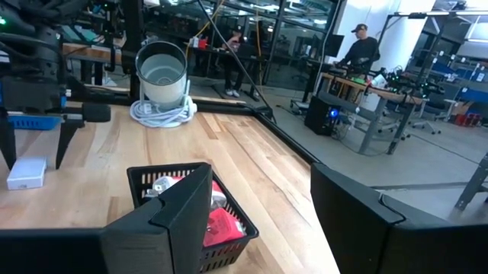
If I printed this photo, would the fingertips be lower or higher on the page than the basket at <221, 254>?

In the photo, the fingertips appear higher than the basket at <221, 254>.

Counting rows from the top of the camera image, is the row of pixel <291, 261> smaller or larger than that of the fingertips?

The row number is larger for pixel <291, 261>.

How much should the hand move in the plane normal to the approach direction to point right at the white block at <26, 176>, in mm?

Move the gripper 295 millimetres left and 105 millimetres down.

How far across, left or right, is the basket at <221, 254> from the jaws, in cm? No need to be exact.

From here, 3 centimetres left.

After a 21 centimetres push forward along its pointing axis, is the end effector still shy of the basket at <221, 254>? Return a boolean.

false

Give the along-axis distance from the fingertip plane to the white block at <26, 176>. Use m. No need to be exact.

The white block at <26, 176>: 0.19 metres.

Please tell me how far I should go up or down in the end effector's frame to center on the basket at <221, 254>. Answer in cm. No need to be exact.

The up/down offset of the basket at <221, 254> from the tool axis, in the gripper's own frame, is 15 centimetres down.

